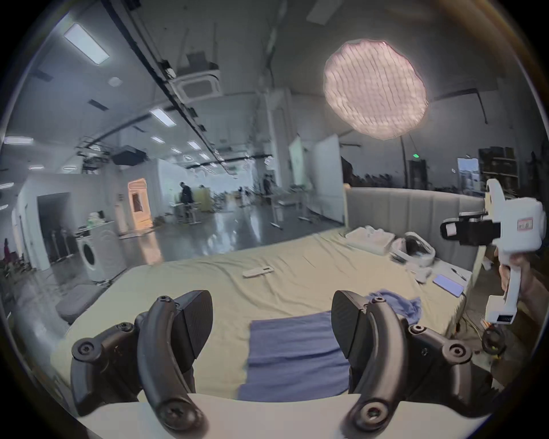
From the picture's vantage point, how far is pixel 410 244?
702mm

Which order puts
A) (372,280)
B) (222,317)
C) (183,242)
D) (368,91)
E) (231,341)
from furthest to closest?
(183,242) → (368,91) → (372,280) → (222,317) → (231,341)

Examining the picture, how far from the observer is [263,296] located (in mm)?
635

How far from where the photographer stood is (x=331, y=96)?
1068mm

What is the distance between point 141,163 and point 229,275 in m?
7.780

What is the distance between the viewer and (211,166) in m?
6.618

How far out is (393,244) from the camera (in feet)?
2.469

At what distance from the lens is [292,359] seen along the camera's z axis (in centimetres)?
33.0

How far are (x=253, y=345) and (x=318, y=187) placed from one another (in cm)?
403.1

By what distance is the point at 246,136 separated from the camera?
6.984 metres

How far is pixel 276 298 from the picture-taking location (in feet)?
2.018

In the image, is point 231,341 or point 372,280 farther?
point 372,280

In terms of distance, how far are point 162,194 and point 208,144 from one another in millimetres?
2996

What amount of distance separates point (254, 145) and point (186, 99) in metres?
4.704

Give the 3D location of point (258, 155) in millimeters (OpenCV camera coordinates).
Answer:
(-788, -3054, 7227)

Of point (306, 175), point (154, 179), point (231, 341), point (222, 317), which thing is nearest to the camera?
point (231, 341)

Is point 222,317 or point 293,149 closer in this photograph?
point 222,317

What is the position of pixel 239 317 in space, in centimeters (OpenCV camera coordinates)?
(-13.0, 35.6, 51.9)

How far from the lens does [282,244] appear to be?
1225mm

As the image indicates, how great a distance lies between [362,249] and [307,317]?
2.052ft

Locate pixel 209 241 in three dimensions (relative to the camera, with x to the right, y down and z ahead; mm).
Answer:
(-1432, 456, 3342)

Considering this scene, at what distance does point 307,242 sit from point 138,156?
7751mm

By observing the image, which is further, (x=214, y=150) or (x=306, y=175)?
(x=214, y=150)
